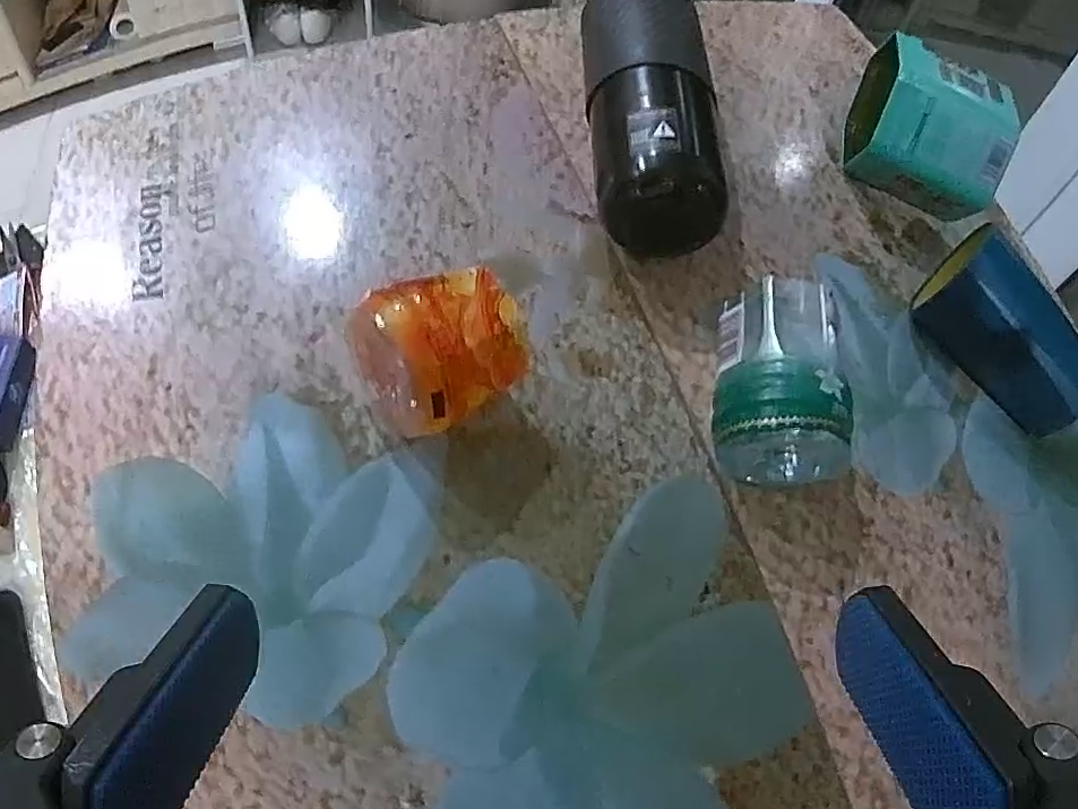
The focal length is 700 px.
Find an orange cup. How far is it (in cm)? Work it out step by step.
Location: (440, 354)
Edges: (416, 278), (469, 417)
Span in pixels = √((469 − 416)² + (417 − 278)²) = 149 px
Actual span ≈ 6.1 cm
Distance from the camera = focal length × actual span ÷ span in pixels = 700 × 6.1 ÷ 149 = 28.7 cm
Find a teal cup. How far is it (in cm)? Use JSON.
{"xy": [930, 125], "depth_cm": 35.6}
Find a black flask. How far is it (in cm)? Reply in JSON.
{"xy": [652, 134], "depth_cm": 32.5}
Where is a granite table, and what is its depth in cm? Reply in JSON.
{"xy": [345, 186], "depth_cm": 37.5}
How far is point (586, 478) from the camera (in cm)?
31.6
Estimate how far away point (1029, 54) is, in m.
1.969
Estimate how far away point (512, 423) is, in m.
0.324
